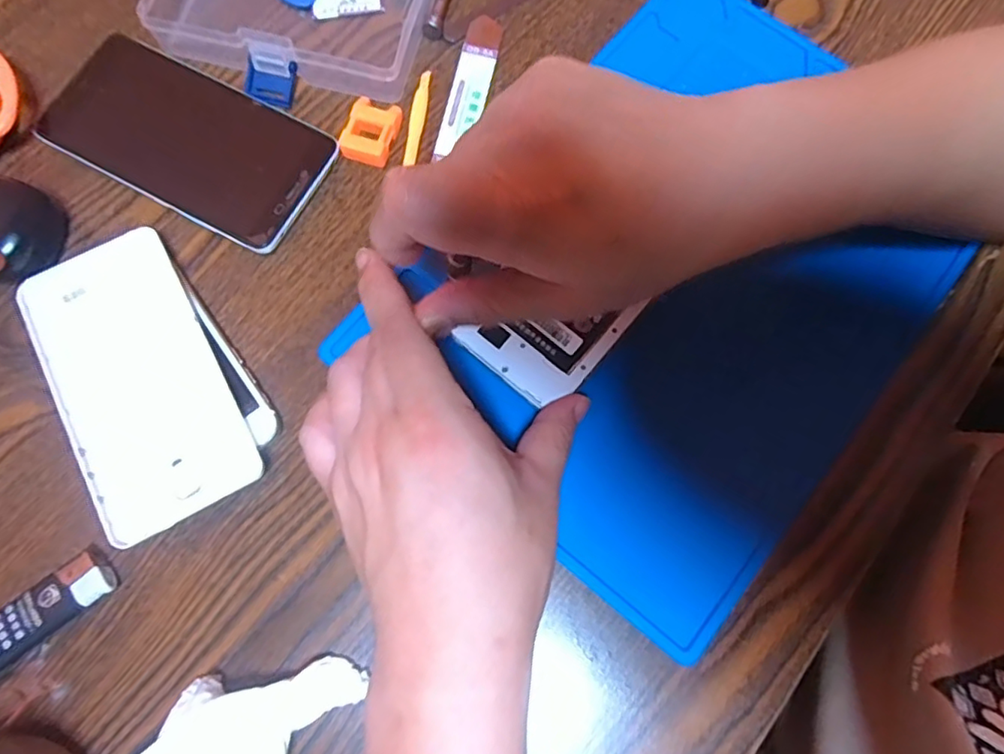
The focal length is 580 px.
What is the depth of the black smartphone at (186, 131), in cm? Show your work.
Opposite edges: (69, 81), (308, 202)
True size across the view ≈ 14.6 cm
Apparent size = √((308 - 69)² + (202 - 81)²) = 268 px
Depth = focal length · true size / apparent size = 580 · 14.6 / 268 = 31.6 cm
